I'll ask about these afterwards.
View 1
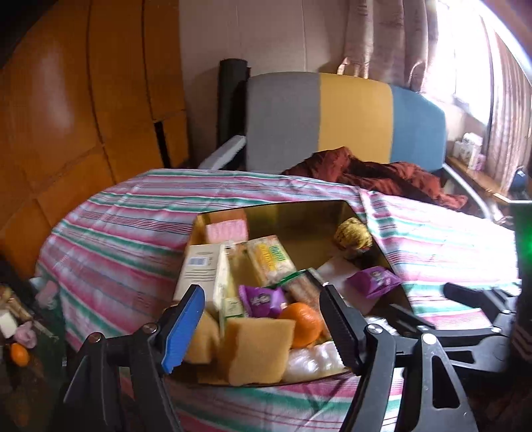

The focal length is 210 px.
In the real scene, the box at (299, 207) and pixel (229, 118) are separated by 89.3 cm, point to point.
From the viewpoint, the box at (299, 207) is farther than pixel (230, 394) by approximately 18.3 cm.
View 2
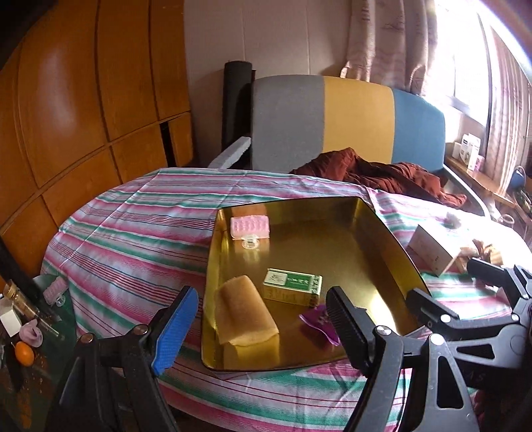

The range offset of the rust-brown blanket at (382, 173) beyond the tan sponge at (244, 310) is 40.7 cm.
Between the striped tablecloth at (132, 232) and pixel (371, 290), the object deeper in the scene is the striped tablecloth at (132, 232).
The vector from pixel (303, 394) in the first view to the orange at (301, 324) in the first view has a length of 8.4 cm.
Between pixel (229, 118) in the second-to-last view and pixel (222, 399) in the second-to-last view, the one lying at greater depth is pixel (229, 118) in the second-to-last view.
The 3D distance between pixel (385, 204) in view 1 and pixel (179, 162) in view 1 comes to 116.7 cm.
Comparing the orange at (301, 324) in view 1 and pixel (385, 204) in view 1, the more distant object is pixel (385, 204) in view 1.
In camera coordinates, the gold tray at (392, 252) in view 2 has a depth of 26.6 cm.
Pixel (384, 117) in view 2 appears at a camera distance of 76.0 cm.
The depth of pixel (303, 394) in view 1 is 16.1 cm.
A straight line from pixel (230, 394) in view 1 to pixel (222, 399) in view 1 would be 1.1 cm long.
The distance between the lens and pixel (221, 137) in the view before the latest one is 105.6 cm.
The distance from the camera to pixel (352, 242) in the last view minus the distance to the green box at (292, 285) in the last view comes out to 9.8 cm.
